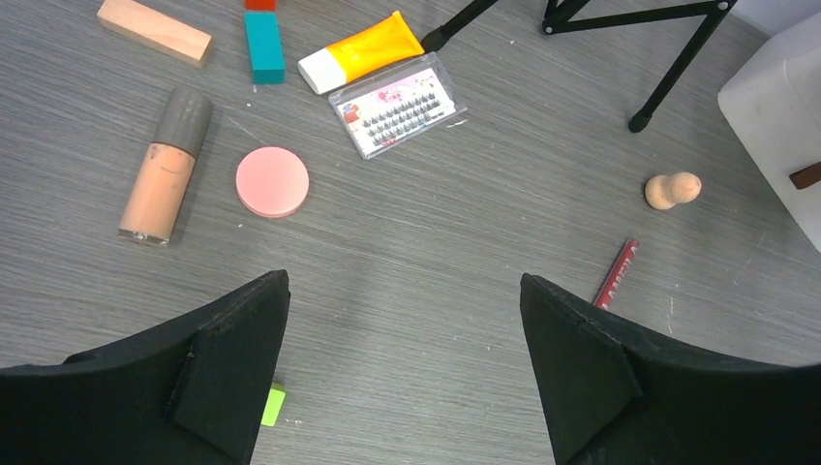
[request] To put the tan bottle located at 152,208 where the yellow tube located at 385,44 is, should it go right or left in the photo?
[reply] right
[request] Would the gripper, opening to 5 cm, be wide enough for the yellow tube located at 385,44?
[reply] yes
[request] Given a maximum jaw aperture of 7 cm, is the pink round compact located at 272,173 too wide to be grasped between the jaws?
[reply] no
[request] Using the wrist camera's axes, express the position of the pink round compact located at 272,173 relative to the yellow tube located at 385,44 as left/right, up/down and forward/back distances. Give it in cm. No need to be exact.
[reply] 8 left; 13 down; 5 back
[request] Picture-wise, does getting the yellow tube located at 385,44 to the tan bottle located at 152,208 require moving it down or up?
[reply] down
